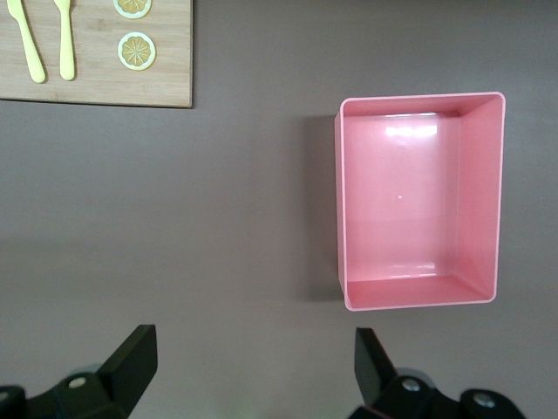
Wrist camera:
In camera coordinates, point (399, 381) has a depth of 4.1 inches.
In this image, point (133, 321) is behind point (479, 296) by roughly 3.3 inches.
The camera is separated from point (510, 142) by 23.2 inches.
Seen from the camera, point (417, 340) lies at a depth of 25.1 inches.
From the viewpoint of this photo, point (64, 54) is 21.4 inches away.
